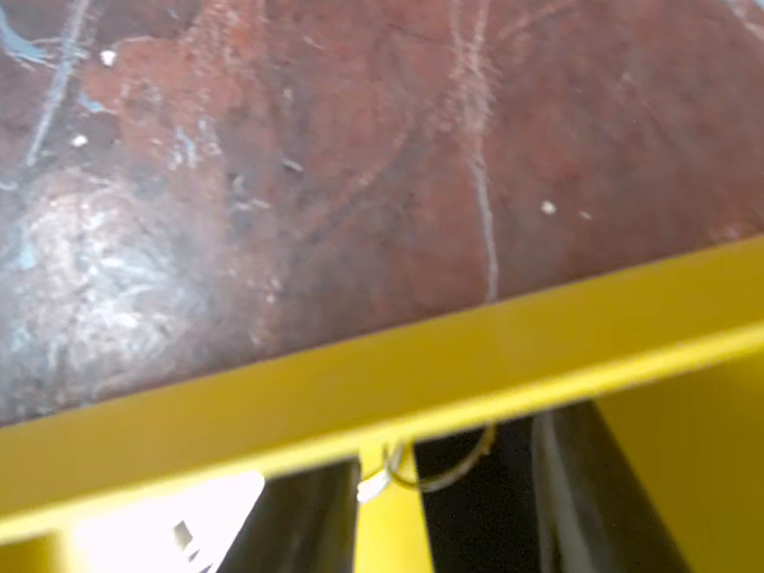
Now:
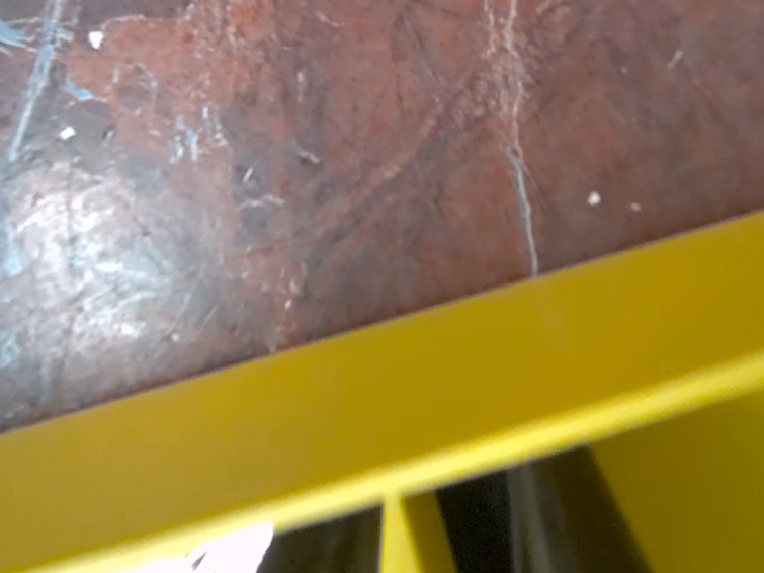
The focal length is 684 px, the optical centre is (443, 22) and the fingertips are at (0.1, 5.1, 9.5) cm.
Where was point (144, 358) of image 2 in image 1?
[139, 347]
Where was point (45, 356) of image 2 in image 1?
[51, 343]
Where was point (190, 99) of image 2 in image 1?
[189, 112]
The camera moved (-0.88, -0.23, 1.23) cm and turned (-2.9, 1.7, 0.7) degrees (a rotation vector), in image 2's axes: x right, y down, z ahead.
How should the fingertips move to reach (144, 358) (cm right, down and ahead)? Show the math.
In image 1: (139, 347)
Lens distortion: small
Without the rotation = (139, 347) rotated by (2.9, -1.7, -0.7) degrees = (125, 313)
Parallax in y = 313 - 358 = -45 px
Pixels from centre = 313 - 22 = 291 px
Depth = (focal length · move down - pixels from centre · move ahead) / parallax = (684 · (-0.23) - 291 · 1.23) / (-45) = (-157.32 - 357.93) / (-45) = -515.25 / (-45) = 11.4 cm
Right of the camera ≈ -5.0 cm
Down from the camera ≈ 5.2 cm
Offset = (right, down, depth) - fingertips = (-5.0, 5.2, 11.4) - (0.1, 5.1, 9.5) = (-5.1, 0.1, 1.9) cm
Would the fingertips close on that exact spot? no
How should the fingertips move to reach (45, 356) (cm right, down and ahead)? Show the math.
In image 1: (51, 343)
Lens distortion: small
Without the rotation = (51, 343) rotated by (2.9, -1.7, -0.7) degrees = (37, 312)
Parallax in y = 312 - 356 = -44 px
Pixels from centre = 312 - 22 = 290 px
Depth = (focal length · move down - pixels from centre · move ahead) / parallax = (684 · (-0.23) - 290 · 1.23) / (-44) = (-157.32 - 356.7) / (-44) = -514.02 / (-44) = 11.7 cm
Right of the camera ≈ -6.8 cm
Down from the camera ≈ 5.3 cm
Offset = (right, down, depth) - fingertips = (-6.8, 5.3, 11.7) - (0.1, 5.1, 9.5) = (-6.9, 0.2, 2.2) cm
Would the fingertips close on that exact spot? no
